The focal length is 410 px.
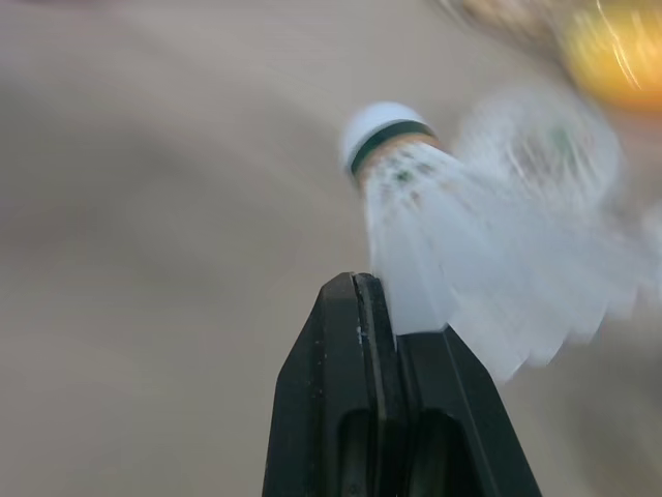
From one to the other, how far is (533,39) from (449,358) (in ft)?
0.944

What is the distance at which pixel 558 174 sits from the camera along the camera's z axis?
0.591 feet

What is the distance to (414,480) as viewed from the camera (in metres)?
0.061

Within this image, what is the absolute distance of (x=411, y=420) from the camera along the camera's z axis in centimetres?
5.8

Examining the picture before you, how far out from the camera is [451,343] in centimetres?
6.6

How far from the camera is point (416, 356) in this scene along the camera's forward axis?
63 millimetres

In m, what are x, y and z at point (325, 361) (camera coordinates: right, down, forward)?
(-0.001, 0.017, 0.062)

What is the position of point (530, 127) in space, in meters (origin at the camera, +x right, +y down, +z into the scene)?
(0.094, -0.058, 0.192)

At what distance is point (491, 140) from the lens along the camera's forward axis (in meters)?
0.189

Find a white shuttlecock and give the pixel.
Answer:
[445,216]

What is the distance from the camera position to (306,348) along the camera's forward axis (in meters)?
0.069

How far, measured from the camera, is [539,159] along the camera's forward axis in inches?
7.16
